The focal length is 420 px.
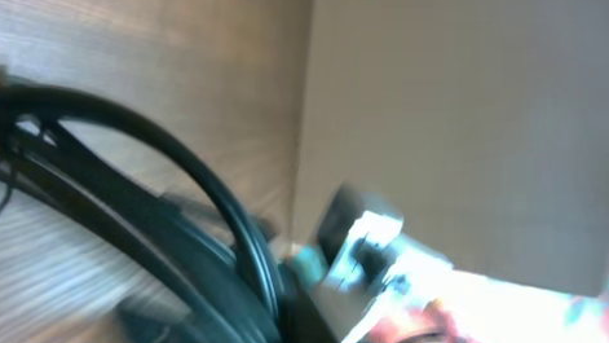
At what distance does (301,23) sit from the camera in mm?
832

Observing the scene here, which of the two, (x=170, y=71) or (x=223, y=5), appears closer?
(x=170, y=71)

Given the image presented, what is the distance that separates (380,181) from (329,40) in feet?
1.072

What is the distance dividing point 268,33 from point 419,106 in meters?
0.385

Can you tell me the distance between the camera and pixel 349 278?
227 mm

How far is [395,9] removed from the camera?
0.863m

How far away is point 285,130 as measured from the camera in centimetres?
82.6

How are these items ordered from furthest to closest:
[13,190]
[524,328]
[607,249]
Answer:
[524,328]
[607,249]
[13,190]

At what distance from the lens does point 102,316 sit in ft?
1.172

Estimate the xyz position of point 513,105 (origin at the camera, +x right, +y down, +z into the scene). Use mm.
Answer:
(410, -130, 841)

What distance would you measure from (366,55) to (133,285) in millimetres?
679

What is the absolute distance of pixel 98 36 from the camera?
0.303 meters

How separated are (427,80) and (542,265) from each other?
438 mm

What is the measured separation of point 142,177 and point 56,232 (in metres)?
0.106

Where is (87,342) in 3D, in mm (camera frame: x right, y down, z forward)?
(-181, 142, 342)

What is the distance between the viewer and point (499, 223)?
0.882 meters

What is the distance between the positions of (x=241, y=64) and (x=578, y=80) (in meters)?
0.649

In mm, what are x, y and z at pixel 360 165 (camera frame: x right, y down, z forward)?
(121, -15, 934)

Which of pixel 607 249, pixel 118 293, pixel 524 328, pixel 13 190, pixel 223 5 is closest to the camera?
pixel 13 190

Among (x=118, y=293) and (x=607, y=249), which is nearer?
(x=118, y=293)

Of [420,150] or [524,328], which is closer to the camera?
[420,150]

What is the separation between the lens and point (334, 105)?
36.51 inches

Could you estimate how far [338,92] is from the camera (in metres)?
0.920
